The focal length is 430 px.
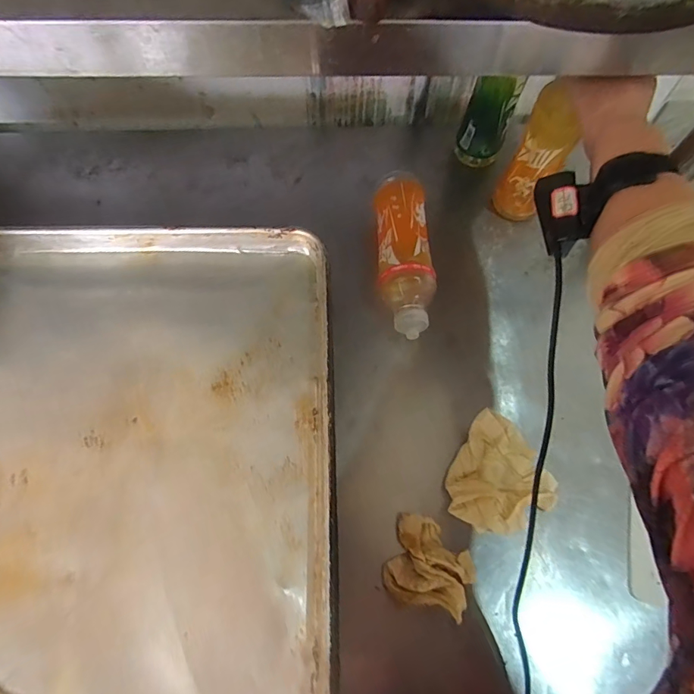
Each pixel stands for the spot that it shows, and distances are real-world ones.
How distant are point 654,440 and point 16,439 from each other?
19.68 inches

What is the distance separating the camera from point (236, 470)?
1.254 feet

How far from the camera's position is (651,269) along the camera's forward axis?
0.28 metres

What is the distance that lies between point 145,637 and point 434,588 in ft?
0.82

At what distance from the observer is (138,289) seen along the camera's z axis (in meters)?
0.46

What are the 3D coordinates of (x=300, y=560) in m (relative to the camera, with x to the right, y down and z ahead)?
(-0.039, 0.178, 0.355)

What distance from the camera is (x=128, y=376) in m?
0.42

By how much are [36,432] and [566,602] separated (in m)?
0.54

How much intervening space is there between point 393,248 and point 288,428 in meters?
0.26

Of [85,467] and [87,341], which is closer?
[85,467]

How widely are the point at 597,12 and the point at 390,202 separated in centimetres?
29.6

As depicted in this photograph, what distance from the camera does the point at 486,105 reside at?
1.875ft

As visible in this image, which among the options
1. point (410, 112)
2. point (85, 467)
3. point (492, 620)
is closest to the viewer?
point (85, 467)

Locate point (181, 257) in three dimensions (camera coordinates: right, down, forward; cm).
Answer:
(-18.5, -10.0, 47.7)

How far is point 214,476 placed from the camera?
0.38 metres

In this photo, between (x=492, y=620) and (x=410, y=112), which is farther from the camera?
(x=410, y=112)

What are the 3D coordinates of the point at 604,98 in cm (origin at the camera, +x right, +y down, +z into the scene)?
(23.1, -22.3, 38.3)

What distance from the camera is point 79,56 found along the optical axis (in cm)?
33.2

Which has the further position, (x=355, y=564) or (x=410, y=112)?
(x=410, y=112)

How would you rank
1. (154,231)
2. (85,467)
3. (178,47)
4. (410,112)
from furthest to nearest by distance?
(410,112) > (154,231) > (85,467) > (178,47)

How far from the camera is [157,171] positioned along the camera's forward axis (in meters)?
0.64

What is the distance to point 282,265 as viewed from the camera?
475mm

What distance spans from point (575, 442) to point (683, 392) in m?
0.28
